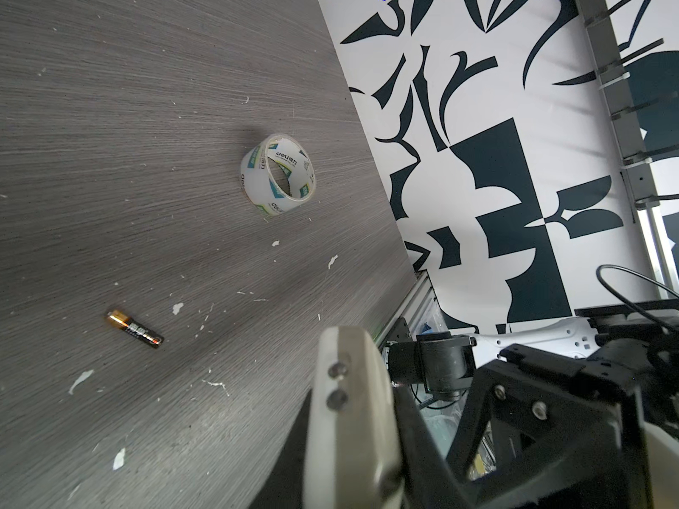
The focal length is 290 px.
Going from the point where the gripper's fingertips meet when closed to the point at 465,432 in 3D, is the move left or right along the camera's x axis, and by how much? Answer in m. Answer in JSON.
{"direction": "right", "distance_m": 0.059}

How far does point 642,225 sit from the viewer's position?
1.574ft

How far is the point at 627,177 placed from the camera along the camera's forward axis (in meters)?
0.474

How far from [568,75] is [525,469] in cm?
64.7

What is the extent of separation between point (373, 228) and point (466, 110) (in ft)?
1.038

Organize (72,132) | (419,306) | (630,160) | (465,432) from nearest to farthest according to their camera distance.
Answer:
(465,432) < (72,132) < (630,160) < (419,306)

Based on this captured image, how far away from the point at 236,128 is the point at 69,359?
0.275 meters

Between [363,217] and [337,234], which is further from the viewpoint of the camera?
[363,217]

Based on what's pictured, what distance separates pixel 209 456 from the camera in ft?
0.873

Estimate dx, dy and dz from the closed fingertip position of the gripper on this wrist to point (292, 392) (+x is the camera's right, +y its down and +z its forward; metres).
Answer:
(-0.059, 0.106, 0.252)

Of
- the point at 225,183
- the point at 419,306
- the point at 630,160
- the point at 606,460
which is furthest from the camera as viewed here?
the point at 419,306

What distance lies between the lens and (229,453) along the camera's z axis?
0.280 m

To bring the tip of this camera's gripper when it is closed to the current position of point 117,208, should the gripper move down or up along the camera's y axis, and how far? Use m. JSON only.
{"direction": "up", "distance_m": 0.084}

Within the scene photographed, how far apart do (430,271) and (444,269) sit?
0.037 metres

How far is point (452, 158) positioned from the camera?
63.8 cm

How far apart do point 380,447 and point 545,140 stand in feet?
2.211

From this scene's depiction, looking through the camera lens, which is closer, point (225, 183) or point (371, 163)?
point (225, 183)

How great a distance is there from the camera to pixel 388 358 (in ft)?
1.569

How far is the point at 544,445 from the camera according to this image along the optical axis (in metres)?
0.118

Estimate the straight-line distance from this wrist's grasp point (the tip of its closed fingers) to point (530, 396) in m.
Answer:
0.104

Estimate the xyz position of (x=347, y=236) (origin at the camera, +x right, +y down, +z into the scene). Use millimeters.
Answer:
(17, -32, 511)

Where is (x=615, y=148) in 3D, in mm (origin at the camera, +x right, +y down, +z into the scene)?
(507, -182, 485)

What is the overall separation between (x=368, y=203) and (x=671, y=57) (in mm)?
547

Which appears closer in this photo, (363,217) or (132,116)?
(132,116)

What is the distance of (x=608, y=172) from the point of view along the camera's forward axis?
50.2 centimetres

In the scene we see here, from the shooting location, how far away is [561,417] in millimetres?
124

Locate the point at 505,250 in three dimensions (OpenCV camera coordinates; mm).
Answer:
(386, -8, 638)
